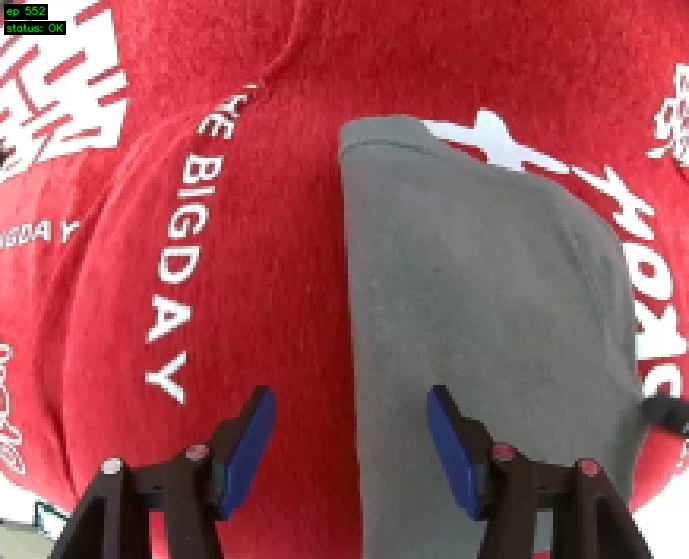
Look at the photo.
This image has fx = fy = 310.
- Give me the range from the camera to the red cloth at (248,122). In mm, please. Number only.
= 249
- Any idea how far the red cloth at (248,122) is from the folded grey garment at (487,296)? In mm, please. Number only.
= 246
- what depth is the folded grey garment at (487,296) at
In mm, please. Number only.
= 147
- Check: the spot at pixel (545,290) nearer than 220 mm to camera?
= Yes
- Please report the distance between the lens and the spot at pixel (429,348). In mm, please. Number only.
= 139
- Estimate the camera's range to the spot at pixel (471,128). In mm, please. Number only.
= 253
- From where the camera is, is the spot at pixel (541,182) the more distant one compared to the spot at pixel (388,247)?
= Yes
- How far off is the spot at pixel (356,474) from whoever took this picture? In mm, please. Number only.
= 162
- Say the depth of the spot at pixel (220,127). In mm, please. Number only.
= 240
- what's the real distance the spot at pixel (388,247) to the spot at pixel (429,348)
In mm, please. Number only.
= 56
